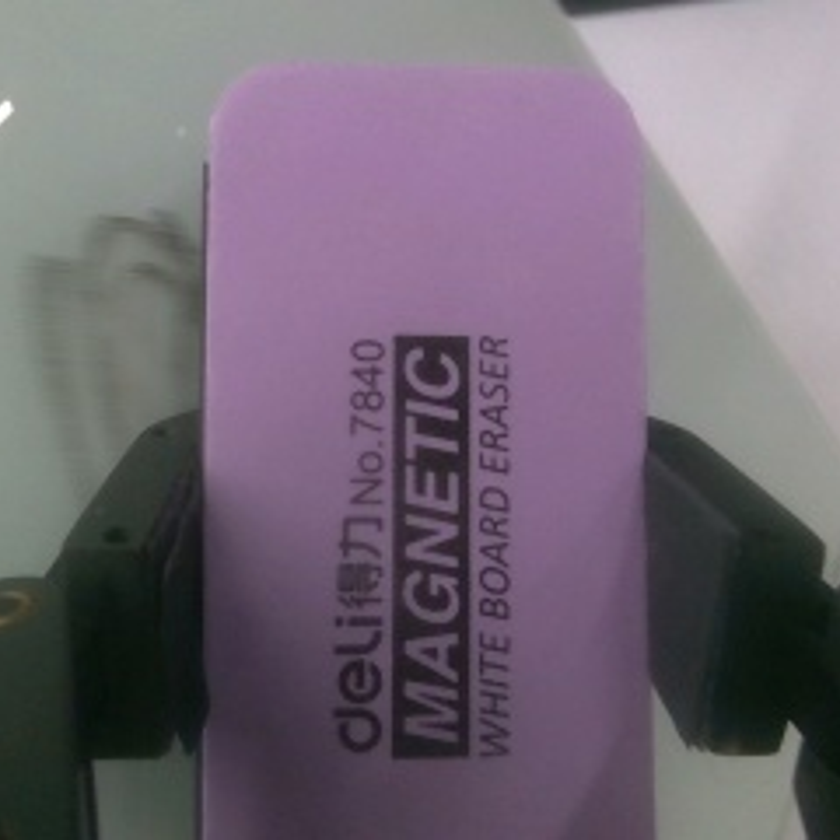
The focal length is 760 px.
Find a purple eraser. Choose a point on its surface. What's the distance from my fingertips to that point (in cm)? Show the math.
Where the fingertips would meet: pixel (401, 470), depth ≈ 11.4 cm
Purple eraser: pixel (425, 428), depth ≈ 8.4 cm
Forward = object depth - fingertip depth = 8.4 - 11.4 = -3.0 cm
Right of the fingertips ≈ 0.0 cm
Down from the fingertips ≈ -0.7 cm
Total distance = √(forward² + right² + down²) = √((-3.0)² + 0.0² + (-0.7)²) = 3.1 cm
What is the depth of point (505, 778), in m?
0.082
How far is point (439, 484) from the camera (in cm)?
8.4
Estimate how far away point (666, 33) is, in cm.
40.8
